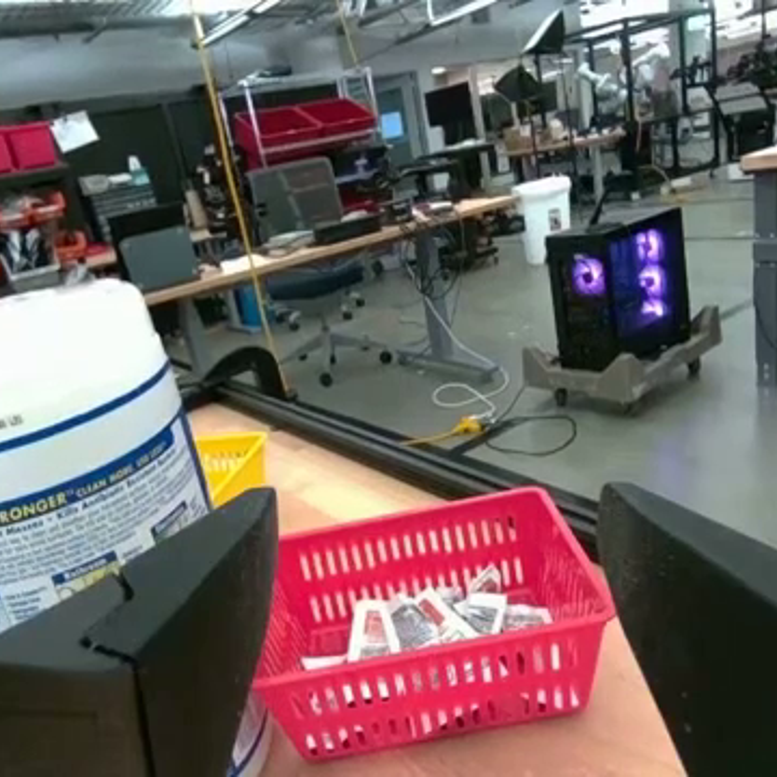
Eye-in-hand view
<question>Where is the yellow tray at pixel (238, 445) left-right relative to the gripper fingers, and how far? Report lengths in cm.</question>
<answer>10.9 cm to the left.</answer>
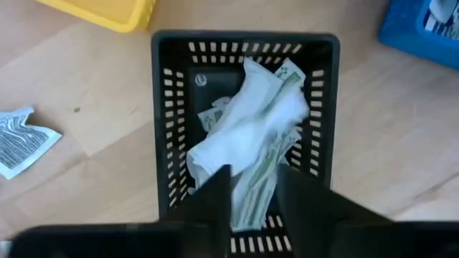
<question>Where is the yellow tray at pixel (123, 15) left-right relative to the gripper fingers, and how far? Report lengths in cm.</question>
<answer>7.2 cm to the left.</answer>
